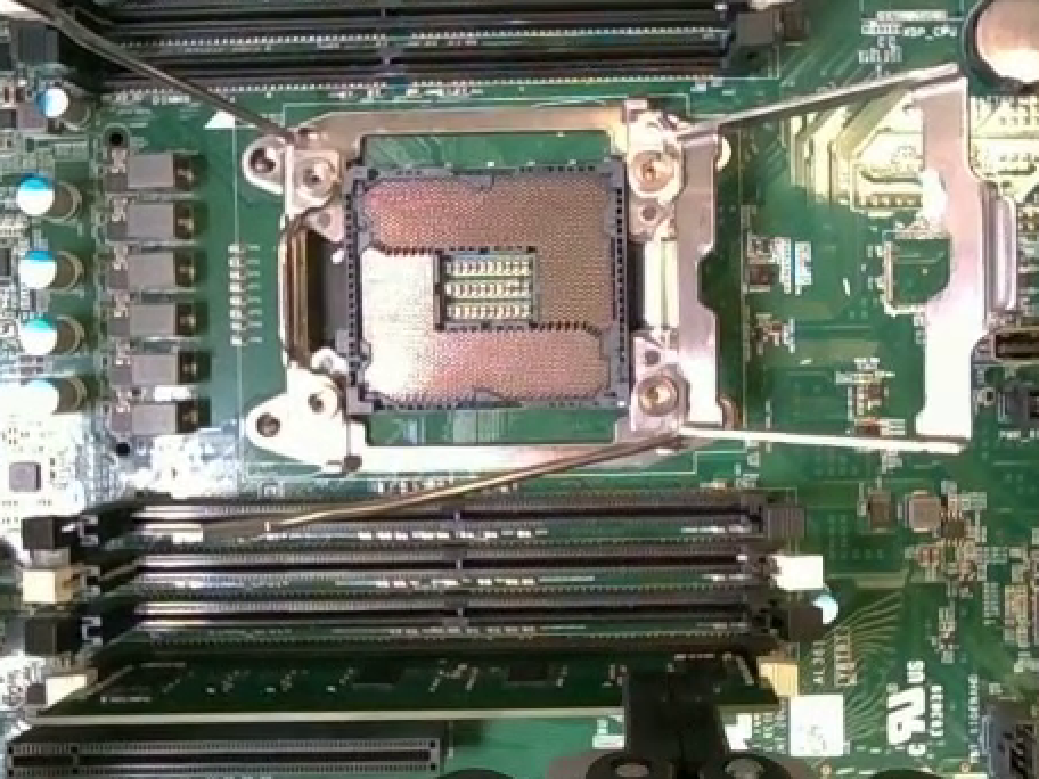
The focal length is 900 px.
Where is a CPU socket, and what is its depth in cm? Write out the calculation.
Pixel: (445, 288)
Edges: (280, 296), (697, 280)
Apparent size = √((697 - 280)² + (296 - 280)²) = 417 px
Physical size ≈ 8.6 cm
Depth = focal length × physical size / apparent size = 900 × 8.6 / 417 = 18.6 cm
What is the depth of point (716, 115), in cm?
19.0
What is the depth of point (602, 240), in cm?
18.8
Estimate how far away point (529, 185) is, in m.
0.189
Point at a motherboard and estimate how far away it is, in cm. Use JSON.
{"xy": [702, 197], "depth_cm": 17.8}
